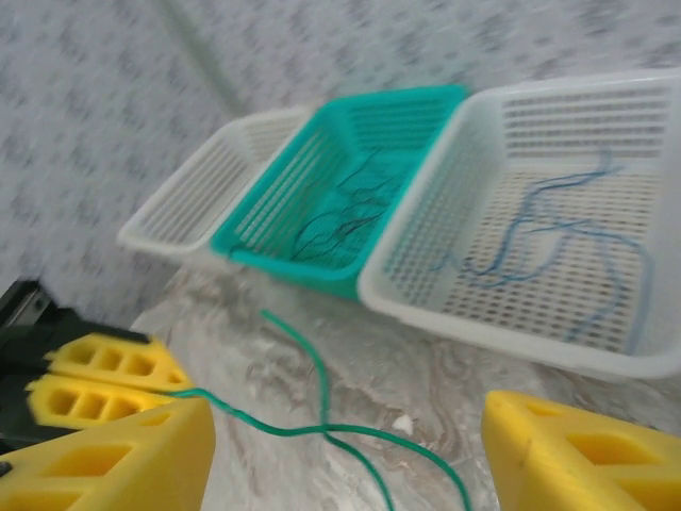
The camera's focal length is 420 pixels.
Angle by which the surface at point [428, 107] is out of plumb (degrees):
12
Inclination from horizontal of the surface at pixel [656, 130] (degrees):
75
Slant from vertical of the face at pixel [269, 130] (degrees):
14
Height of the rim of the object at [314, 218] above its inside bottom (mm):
101
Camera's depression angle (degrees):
41
